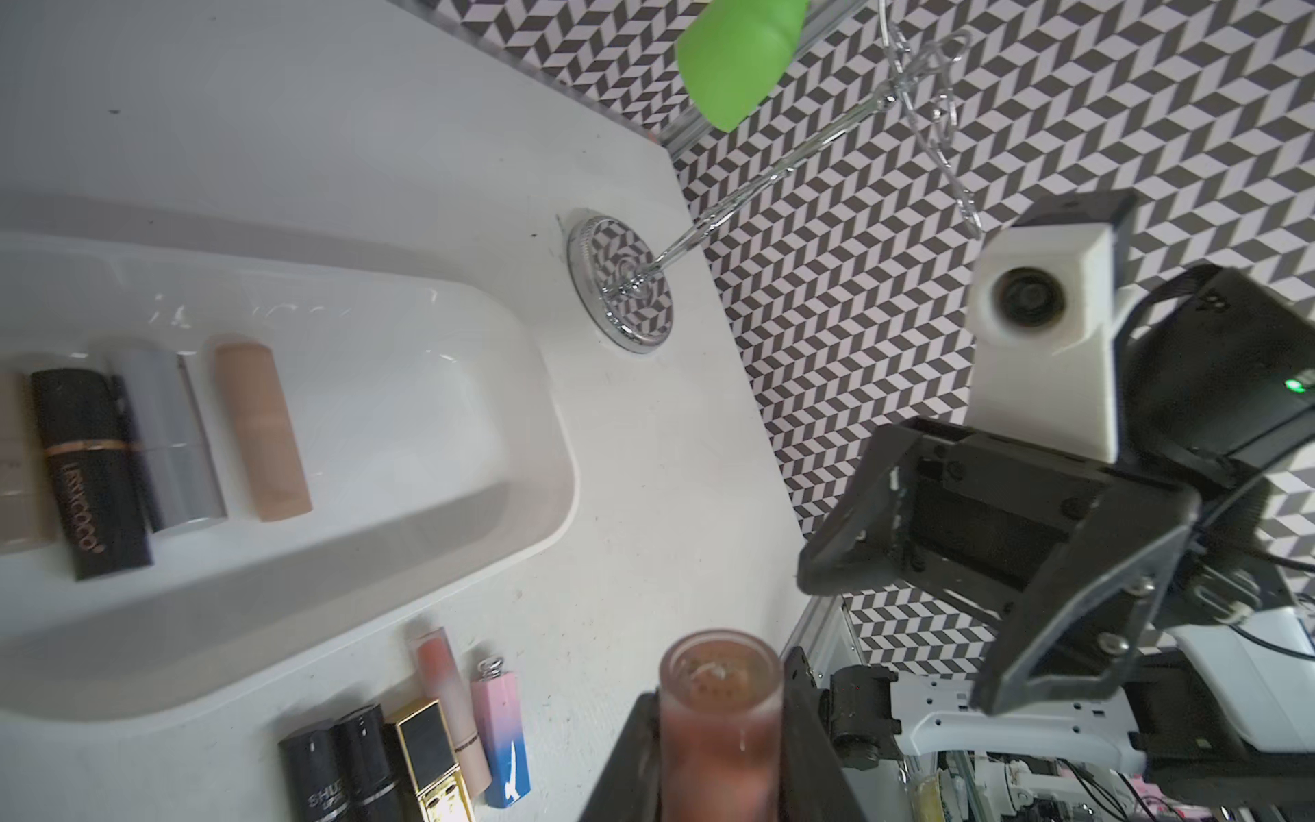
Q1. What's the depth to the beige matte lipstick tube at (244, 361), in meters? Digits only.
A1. 0.238

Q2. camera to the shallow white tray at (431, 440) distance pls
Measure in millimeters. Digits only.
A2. 320

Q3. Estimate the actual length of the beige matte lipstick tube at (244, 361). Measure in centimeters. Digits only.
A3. 9.1

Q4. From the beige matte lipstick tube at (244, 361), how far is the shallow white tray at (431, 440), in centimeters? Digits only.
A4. 10.4

